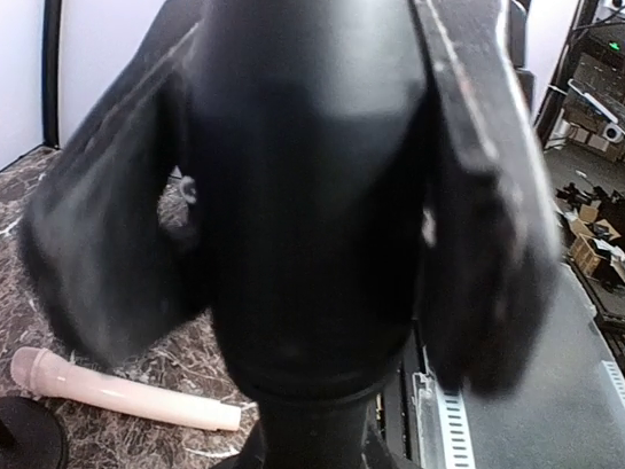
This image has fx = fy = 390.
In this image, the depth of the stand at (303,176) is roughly 42 millimetres.
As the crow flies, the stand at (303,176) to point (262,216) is 7 millimetres.
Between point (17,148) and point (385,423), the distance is 842 millimetres.
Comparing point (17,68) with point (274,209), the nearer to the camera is point (274,209).
